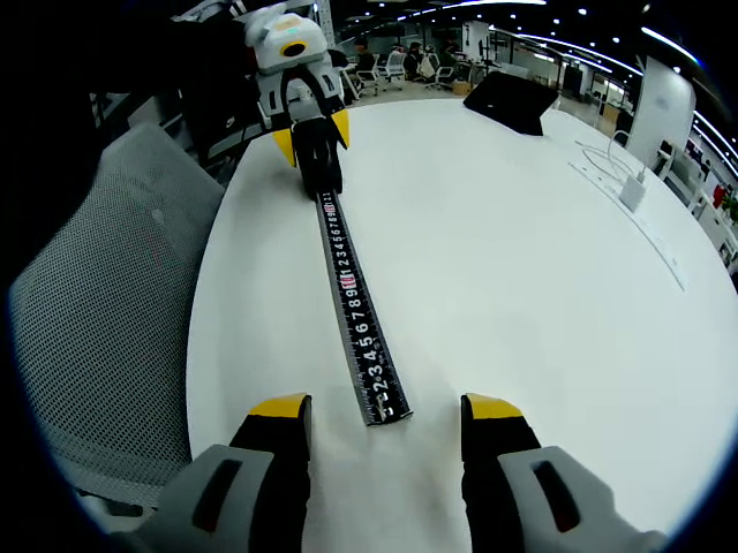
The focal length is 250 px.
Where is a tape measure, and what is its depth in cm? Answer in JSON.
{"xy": [381, 392], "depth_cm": 12.7}
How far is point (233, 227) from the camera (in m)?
0.259
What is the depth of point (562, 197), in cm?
23.9
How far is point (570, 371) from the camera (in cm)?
12.7
